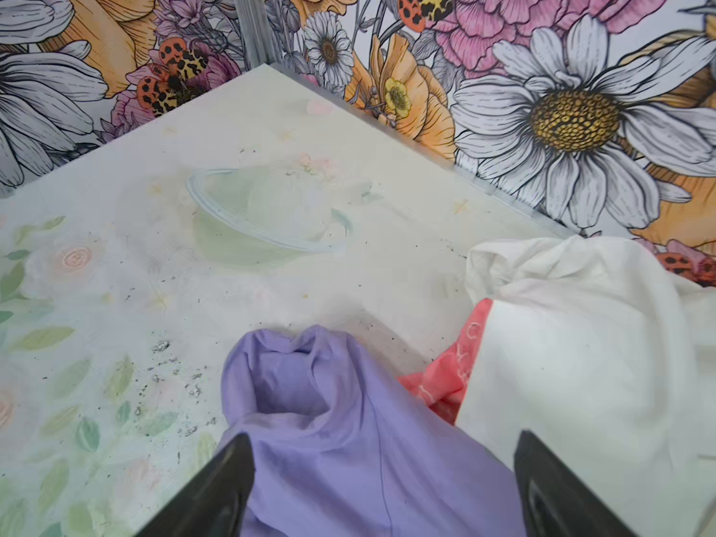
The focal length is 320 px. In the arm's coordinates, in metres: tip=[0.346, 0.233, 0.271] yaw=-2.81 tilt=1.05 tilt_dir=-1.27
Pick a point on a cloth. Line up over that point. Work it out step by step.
Cloth: pixel (355, 449)
Spot straight below the gripper: (369, 477)
Offset right in the image ≈ -0.012 m
Offset up in the image ≈ 0.019 m
Image right, in the arm's axes = (cos(yaw), sin(yaw)) = (cos(-2.81), sin(-2.81)) = (-0.946, -0.326)
Image up, in the arm's axes = (-sin(yaw), cos(yaw)) = (0.326, -0.946)
Move = offset right × image right + offset up × image up = -0.012 × (-0.946, -0.326) + 0.019 × (0.326, -0.946) = (0.018, -0.014) m
New position = tip + move = (0.346, 0.233) + (0.018, -0.014) = (0.364, 0.219) m
Distance to move = √(0.018² + (-0.014)²) = 0.023 m
Lined up to begin with (within 0.02 m)? 0.023 ≥ 0.02, so no
